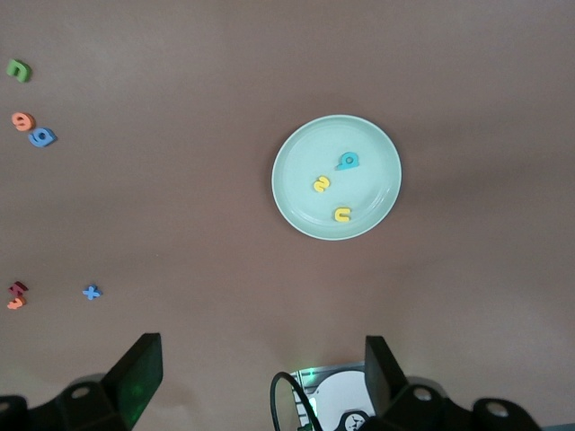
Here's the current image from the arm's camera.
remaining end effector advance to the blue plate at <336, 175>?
~39.7 cm
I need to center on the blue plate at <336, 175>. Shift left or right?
right
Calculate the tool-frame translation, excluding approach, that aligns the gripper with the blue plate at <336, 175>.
right by 8.8 cm / up by 8.0 cm
